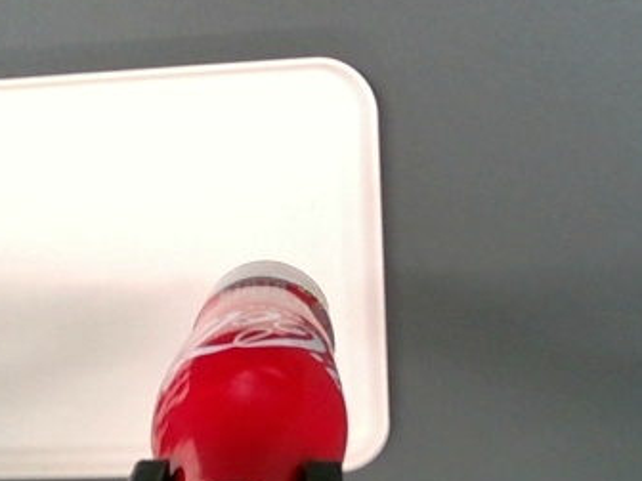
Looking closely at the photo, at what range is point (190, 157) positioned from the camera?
1.482 ft

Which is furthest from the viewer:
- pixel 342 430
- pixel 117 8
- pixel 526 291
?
pixel 526 291

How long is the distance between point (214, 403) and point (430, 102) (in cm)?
31.8

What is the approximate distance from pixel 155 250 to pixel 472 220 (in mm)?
199

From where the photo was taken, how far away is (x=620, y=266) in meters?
0.467

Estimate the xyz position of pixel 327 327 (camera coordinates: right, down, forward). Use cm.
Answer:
(0.2, 3.1, 26.1)

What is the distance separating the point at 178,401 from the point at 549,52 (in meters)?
0.350

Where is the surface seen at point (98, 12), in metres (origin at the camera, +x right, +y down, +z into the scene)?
(-0.135, -0.138, 0.437)

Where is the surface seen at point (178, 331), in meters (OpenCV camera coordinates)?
(-0.092, 0.059, 0.472)

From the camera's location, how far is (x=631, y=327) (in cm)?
47.5

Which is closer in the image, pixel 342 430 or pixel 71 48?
pixel 342 430

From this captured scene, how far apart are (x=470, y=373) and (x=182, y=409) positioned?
0.335 meters

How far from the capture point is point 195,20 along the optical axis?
17.29 inches

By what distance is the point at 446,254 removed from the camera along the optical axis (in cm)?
46.6

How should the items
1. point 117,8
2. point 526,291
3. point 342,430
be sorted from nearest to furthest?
point 342,430
point 117,8
point 526,291

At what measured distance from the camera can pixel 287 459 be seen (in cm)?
15.7

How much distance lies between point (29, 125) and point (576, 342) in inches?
14.56

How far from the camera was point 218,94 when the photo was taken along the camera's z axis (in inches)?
17.53

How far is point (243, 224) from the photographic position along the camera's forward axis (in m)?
0.459

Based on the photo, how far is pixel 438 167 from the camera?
1.496ft

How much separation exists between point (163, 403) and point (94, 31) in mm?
322

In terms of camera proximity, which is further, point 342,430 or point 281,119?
point 281,119

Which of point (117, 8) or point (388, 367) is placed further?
point (388, 367)
